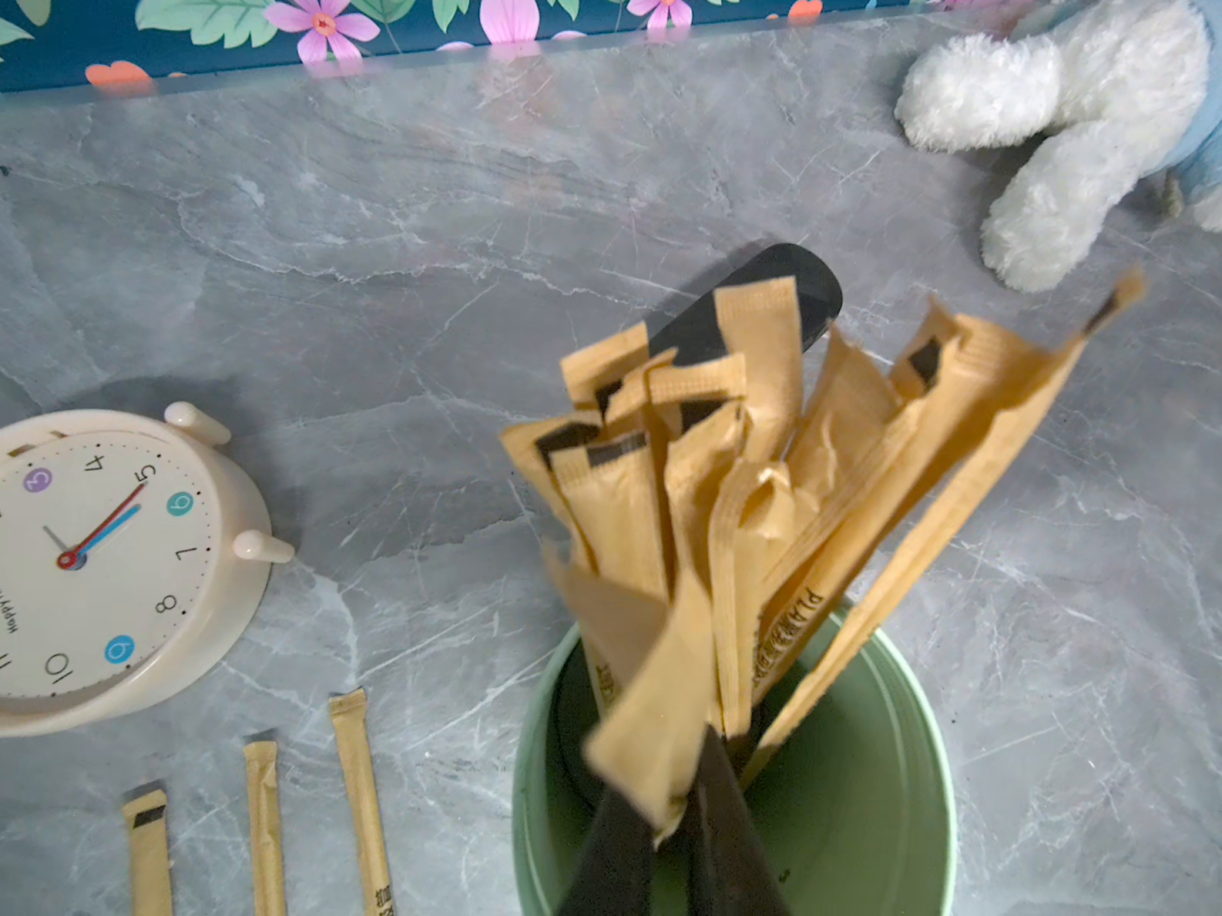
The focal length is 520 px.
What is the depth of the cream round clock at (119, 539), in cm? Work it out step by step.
Actual size ≈ 12.2 cm
Opposite edges: (110, 411), (133, 710)
Size in the image = √((133 - 110)² + (710 - 411)²) = 300 px
Depth = focal length · actual size / size in the image = 520 · 12.2 / 300 = 21.1 cm
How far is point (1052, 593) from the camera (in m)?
0.32
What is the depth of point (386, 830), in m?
0.23
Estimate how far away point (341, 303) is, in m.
0.30
